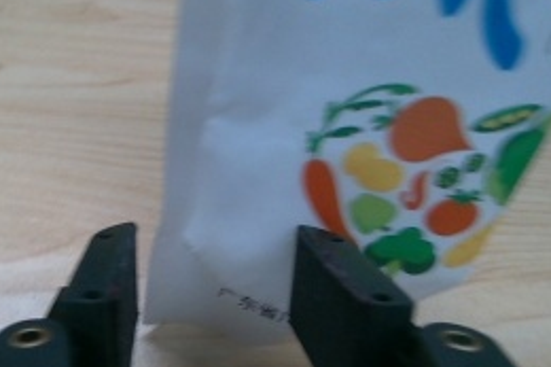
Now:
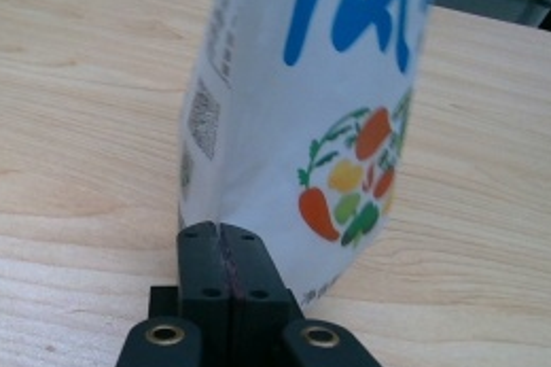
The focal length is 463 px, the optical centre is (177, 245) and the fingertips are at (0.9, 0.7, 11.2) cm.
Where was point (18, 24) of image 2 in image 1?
out of view
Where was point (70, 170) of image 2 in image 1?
[16, 200]
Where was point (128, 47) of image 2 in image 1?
[59, 38]
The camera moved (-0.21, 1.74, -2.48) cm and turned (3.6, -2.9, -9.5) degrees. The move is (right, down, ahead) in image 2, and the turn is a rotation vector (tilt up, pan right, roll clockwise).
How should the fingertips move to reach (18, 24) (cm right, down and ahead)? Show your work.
Same point in image 1: out of view, so can't triangulate
Estimated depth ≈ 28.1 cm
Right of the camera ≈ -9.8 cm
Down from the camera ≈ -13.6 cm
From the fingertips = (right, down, depth) − fingertips = (-9.8, -13.6, 28.1) − (0.9, 0.7, 11.2) = (-10.7, -14.3, 16.9) cm
If I closed now, would that point be between the fingertips? no
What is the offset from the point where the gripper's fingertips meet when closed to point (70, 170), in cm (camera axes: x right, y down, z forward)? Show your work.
Same point in image 1: (16, 200)
Lens distortion: small
Without the rotation = (16, 200) rotated by (-3.6, 2.9, 9.5) degrees = (50, 206)
Shift in y = 206 − 170 = 36 px
Pixels from centre = 206 − 245 = -39 px
Depth = (focal length × move down − pixels from centre × move ahead) ÷ shift = (463 × 1.74 − (-39) × (-2.48)) ÷ 36 = (805.62 − 96.72) ÷ 36 = 708.9 ÷ 36 = 19.7 cm
Right of the camera = (x − centre x) × depth ÷ focal length = (70 − 177) × 19.7 ÷ 463 = -4.6 cm
Down from the camera = (y − centre y) × depth ÷ focal length = (170 − 245) × 19.7 ÷ 463 = -3.2 cm
From the fingertips = (right, down, depth) − fingertips = (-4.6, -3.2, 19.7) − (0.9, 0.7, 11.2) = (-5.5, -3.9, 8.5) cm
If I closed now, would that point be between the fingertips? no
